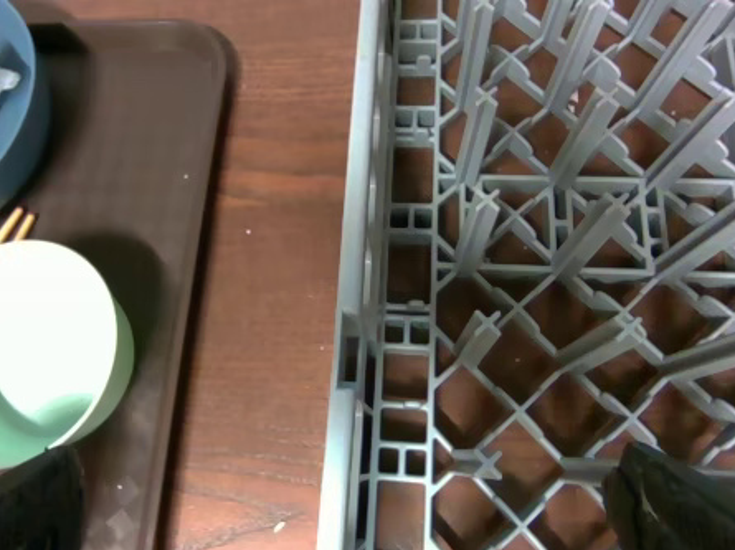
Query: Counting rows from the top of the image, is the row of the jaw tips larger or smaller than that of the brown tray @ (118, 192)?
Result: The row number is larger for the jaw tips.
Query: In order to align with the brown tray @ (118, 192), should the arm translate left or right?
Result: I'd say left.
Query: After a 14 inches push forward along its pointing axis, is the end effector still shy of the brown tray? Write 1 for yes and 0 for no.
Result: 0
